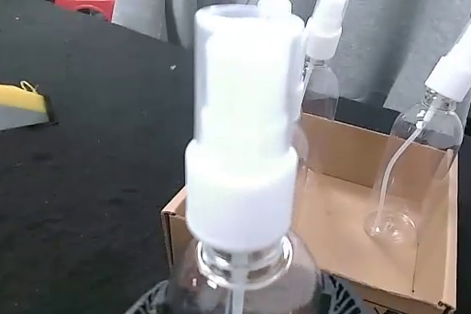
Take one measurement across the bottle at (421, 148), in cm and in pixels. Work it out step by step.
Actual span ≈ 13.9 cm
Opposite edges: (388, 242), (466, 26)
Span in the image = √((466 - 388)² + (242 - 26)²) = 230 px
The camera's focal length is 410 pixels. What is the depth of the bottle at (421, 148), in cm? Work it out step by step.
Distance = focal length × actual span / span in the image = 410 × 13.9 / 230 = 24.8 cm
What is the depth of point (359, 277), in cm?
26.3
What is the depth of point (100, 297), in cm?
23.8
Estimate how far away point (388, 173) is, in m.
0.265
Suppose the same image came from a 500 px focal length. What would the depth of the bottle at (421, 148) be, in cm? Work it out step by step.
Distance = focal length × actual span / span in the image = 500 × 13.9 / 230 = 30.2 cm
